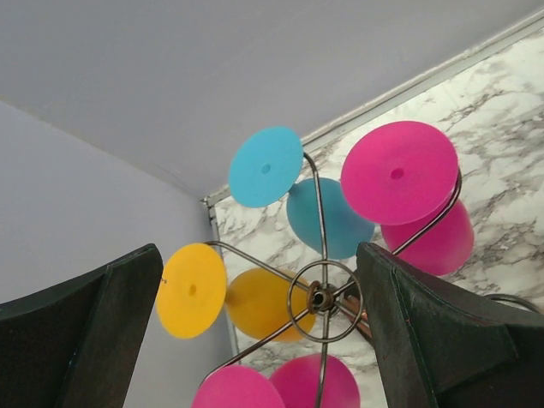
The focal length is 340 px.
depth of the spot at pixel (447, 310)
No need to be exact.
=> 0.07 m
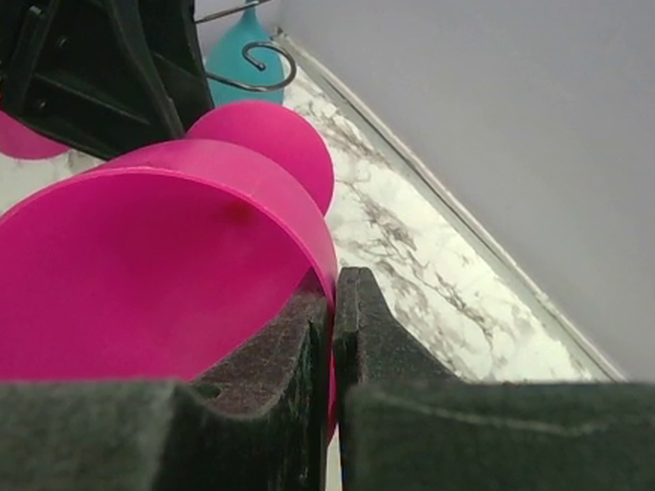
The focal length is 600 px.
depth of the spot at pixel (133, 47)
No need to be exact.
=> 0.24 m
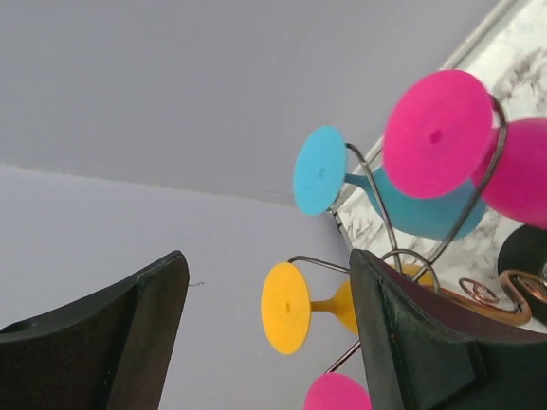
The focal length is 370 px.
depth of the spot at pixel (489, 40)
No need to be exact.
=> 0.55 m
